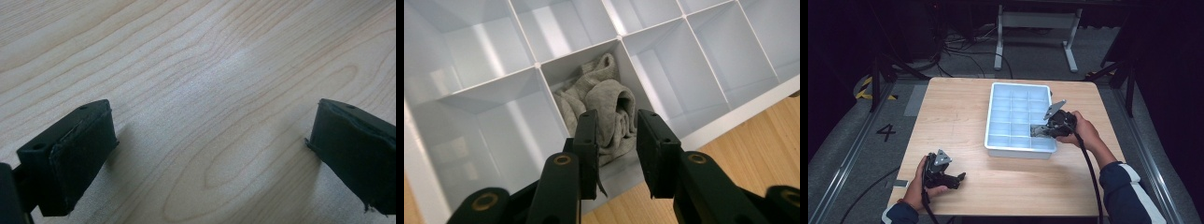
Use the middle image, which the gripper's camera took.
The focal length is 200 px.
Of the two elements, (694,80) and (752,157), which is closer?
(694,80)

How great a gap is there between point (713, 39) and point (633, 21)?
0.270ft

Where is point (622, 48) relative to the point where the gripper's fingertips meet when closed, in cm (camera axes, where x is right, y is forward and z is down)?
(0.6, 2.9, -5.1)

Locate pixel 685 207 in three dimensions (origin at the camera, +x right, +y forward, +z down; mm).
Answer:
(27, 65, 31)

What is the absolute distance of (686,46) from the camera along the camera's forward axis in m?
0.166

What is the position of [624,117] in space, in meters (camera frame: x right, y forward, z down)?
(0.013, 0.116, 0.003)

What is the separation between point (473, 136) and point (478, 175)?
3.1cm

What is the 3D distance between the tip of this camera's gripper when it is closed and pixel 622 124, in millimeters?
4

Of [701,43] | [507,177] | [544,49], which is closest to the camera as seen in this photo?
[507,177]

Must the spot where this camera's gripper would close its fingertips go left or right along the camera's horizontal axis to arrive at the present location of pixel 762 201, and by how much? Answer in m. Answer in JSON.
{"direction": "right", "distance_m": 0.036}

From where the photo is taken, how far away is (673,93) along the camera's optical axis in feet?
0.661

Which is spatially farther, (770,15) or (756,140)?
(756,140)

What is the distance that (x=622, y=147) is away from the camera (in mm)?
115

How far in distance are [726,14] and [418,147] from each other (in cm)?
23.6

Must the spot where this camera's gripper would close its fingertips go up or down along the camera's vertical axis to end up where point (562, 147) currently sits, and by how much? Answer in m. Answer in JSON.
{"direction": "down", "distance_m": 0.024}

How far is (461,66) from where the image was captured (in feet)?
0.532

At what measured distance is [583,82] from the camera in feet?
0.507

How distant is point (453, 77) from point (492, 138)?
2.08 inches

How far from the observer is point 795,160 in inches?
9.05

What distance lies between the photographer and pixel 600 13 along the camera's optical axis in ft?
0.498

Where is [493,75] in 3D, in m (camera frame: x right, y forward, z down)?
(-0.089, 0.167, -0.030)

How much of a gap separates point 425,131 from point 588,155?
74mm

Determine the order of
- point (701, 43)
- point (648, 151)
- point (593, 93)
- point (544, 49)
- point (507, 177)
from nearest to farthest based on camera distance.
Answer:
point (648, 151) → point (593, 93) → point (507, 177) → point (544, 49) → point (701, 43)

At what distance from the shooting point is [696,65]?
0.164 metres

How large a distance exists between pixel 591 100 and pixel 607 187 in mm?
54

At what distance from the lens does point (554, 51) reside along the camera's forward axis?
7.15 inches

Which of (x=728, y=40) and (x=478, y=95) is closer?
(x=478, y=95)
